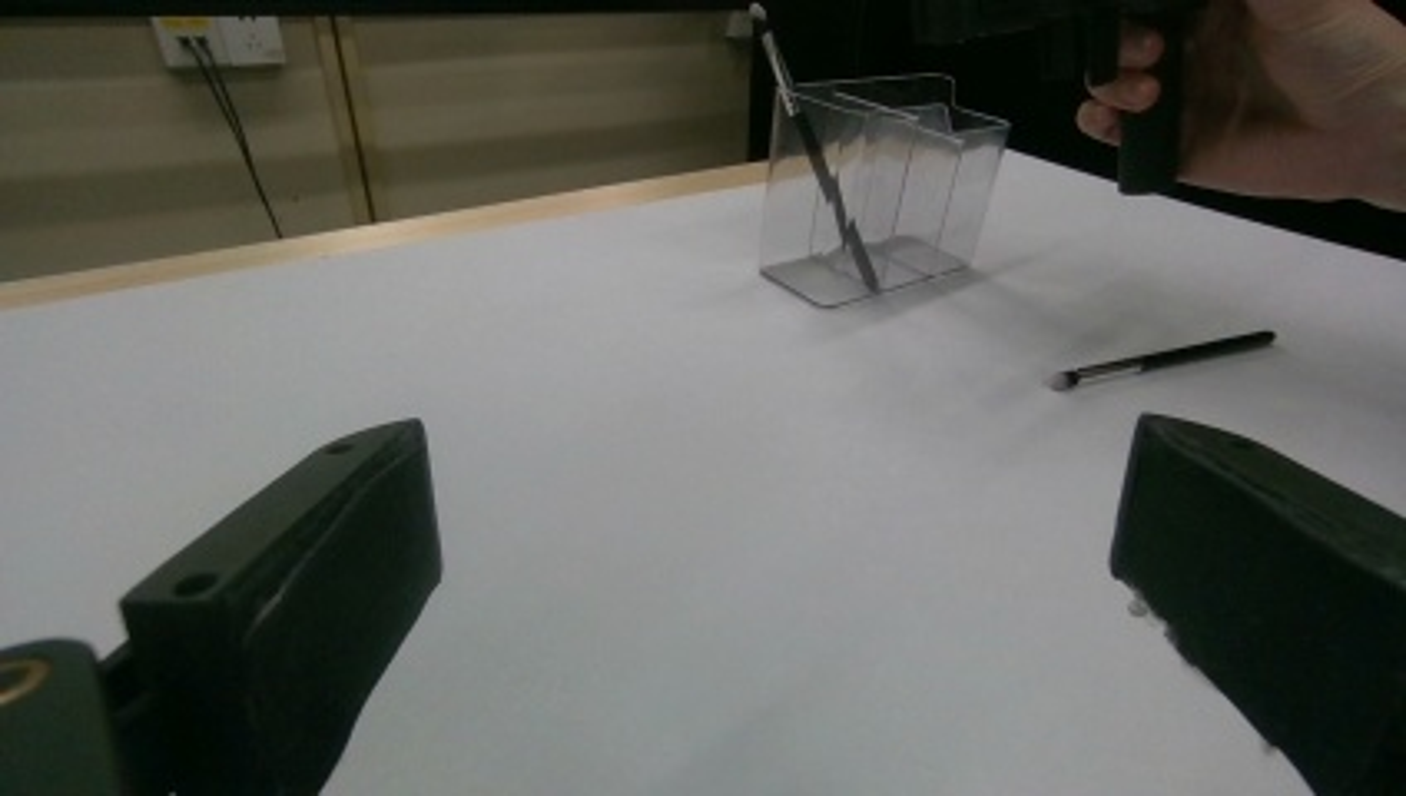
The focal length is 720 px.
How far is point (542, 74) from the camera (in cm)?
148.4
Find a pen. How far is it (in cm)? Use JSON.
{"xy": [1238, 343], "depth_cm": 36.4}
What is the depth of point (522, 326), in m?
0.344
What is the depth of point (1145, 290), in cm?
42.6
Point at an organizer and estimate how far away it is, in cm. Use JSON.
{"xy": [910, 147], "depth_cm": 35.1}
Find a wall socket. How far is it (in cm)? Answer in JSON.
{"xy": [240, 41], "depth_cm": 115.4}
